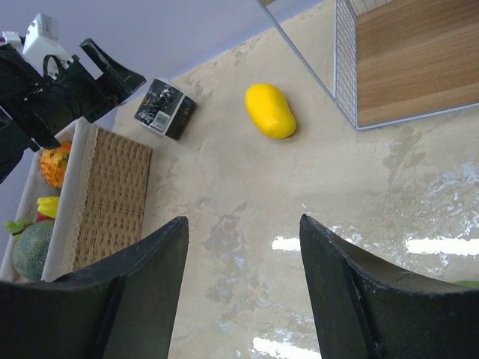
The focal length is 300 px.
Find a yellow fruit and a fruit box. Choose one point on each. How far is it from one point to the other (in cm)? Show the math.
Yellow fruit: at (266, 104), depth ≈ 46.3 cm
Fruit box: at (99, 221), depth ≈ 59.3 cm
Difference across the image ≈ 38.6 cm
Depth difference = 59.3 − 46.3 = 13.0 cm
Total distance = √(difference across the image² + depth difference²) = √(38.6² + 13.0²) = 40.7 cm
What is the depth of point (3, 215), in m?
0.720
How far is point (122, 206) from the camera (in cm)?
64.0
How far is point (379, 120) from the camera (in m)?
0.384
